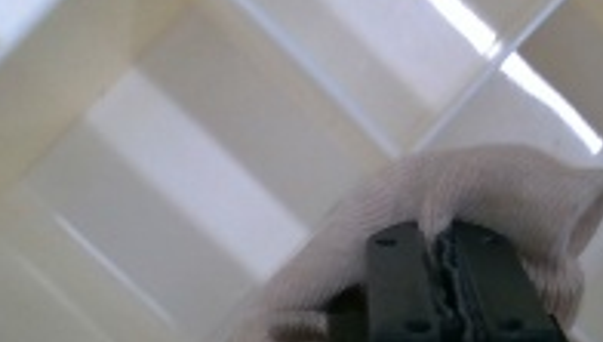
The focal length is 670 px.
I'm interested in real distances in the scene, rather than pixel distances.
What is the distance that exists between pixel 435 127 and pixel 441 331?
80 millimetres

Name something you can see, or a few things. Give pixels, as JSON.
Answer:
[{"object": "beige knitted cloth", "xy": [503, 192]}]

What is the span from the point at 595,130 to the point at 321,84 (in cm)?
6.8

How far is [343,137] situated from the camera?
15.3cm

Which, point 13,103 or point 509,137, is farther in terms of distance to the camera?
point 509,137

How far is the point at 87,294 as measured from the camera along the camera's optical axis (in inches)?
6.08

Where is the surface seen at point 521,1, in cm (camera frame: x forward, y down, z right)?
(15.6, -4.0, 5.2)

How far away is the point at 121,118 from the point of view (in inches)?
6.17

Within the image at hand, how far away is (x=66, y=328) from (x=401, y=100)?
0.086 meters

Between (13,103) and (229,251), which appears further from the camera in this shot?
(229,251)

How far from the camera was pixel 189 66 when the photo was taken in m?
0.156

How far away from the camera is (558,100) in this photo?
156mm

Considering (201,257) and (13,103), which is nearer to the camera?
(13,103)

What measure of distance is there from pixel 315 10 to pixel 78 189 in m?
0.067

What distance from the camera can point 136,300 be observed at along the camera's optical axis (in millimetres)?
156

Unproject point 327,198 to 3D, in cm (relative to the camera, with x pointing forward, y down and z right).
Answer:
(15.6, 0.7, 0.6)

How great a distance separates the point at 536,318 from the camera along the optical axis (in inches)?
2.90

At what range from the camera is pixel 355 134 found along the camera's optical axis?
0.149m
